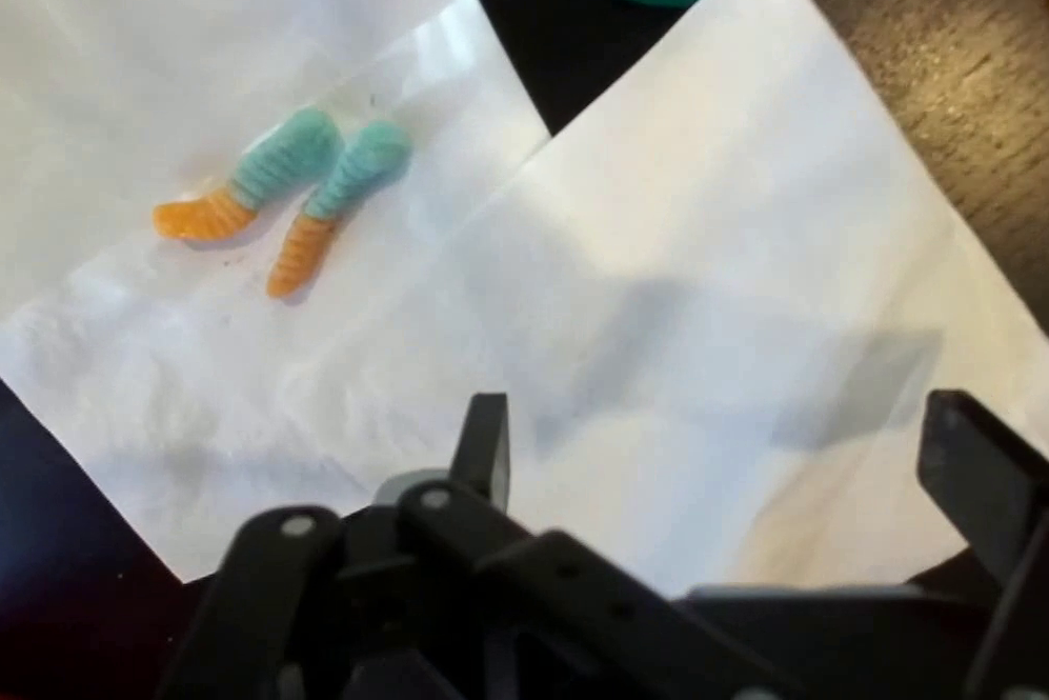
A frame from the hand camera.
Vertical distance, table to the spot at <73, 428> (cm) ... 0.0
